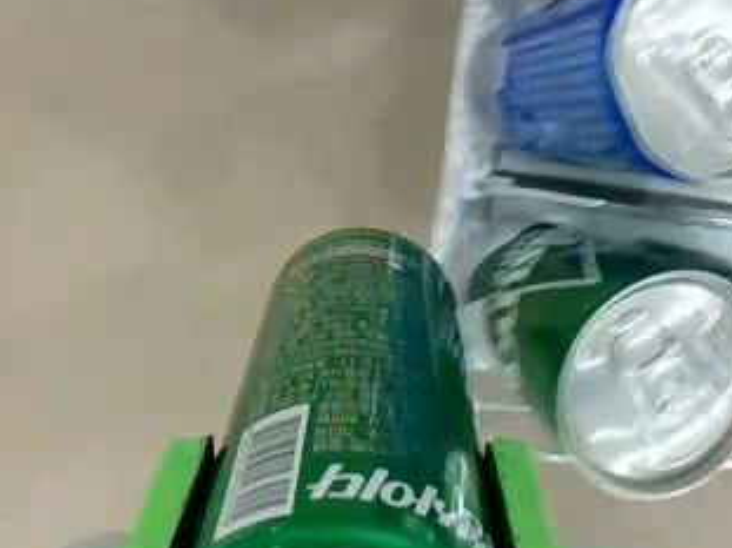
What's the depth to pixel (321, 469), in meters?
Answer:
0.116 meters.
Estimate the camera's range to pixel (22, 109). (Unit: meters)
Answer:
0.291 meters.
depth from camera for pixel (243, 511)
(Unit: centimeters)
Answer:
11.1 centimeters.
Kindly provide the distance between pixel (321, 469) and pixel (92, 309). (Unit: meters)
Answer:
0.213 meters.
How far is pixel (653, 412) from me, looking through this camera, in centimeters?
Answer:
18.1 centimeters.
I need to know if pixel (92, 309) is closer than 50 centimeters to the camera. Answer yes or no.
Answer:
Yes.
